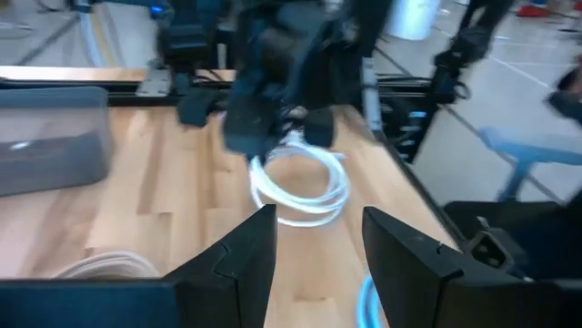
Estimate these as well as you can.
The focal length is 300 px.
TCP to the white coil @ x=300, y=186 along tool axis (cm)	31.0
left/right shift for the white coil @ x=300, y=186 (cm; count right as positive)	-0.1
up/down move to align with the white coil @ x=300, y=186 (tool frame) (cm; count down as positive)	12.3
